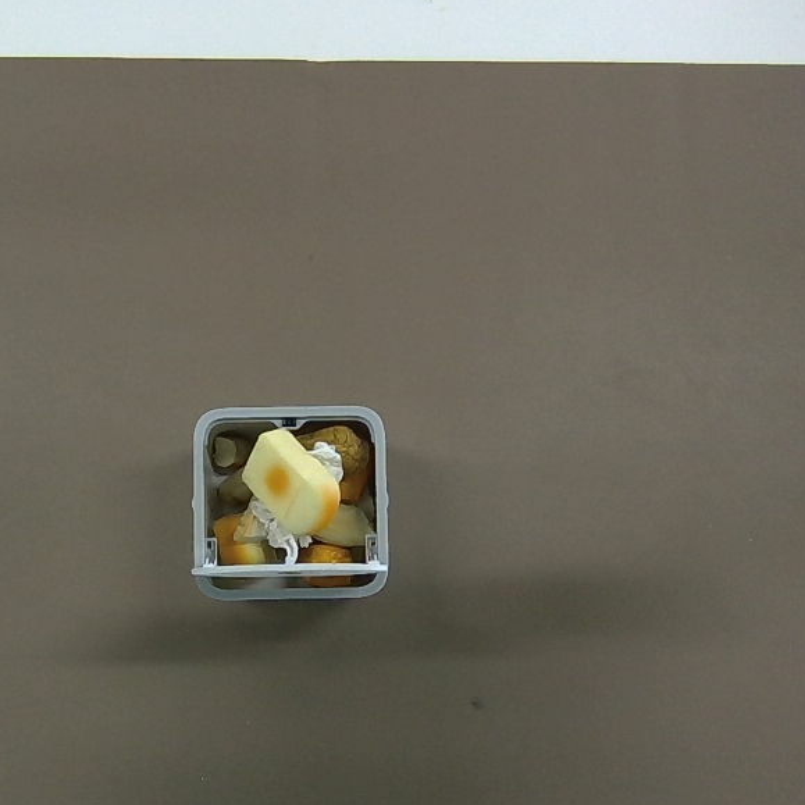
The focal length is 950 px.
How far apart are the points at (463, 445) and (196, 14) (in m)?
0.48
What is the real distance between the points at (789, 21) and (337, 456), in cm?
62.6
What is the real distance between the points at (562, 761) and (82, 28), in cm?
80.9
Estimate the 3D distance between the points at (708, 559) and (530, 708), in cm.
20.7
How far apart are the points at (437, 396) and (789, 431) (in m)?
0.32
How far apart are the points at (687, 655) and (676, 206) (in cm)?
41.0
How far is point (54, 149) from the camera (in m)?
0.89
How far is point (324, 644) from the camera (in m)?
0.84
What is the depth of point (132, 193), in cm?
88.6
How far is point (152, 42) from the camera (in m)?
0.91
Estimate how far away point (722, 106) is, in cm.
88.9
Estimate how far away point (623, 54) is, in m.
0.90
